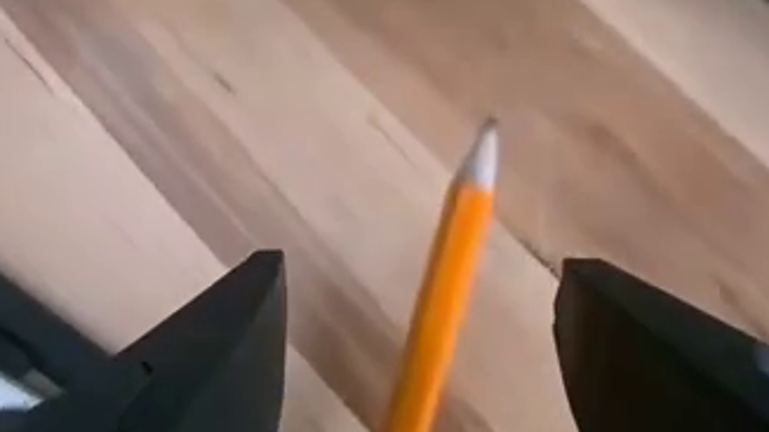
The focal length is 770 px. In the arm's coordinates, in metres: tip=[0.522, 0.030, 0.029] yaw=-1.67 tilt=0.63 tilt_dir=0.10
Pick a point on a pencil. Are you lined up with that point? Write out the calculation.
Pencil: pixel (436, 336)
Going straight down, the gripper lands at: (436, 290)
Offset right in the picture ≈ 0.000 m
Offset up in the picture ≈ -0.008 m
Picture right, in the arm's axes = (cos(yaw), sin(yaw)) = (cos(-1.67), sin(-1.67)) = (-0.099, -0.995)
Picture up, in the arm's axes = (-sin(yaw), cos(yaw)) = (0.995, -0.099)
Move = offset right × picture right + offset up × picture up = 0.000 × (-0.099, -0.995) + (-0.008) × (0.995, -0.099) = (-0.008, 0.001) m
Goal = tip + move = (0.522, 0.030) + (-0.008, 0.001) = (0.514, 0.031) m
Length of the move = √((-0.008)² + 0.001²) = 0.008 m
Lined up (within 0.02 m)? 0.008 < 0.02, so yes
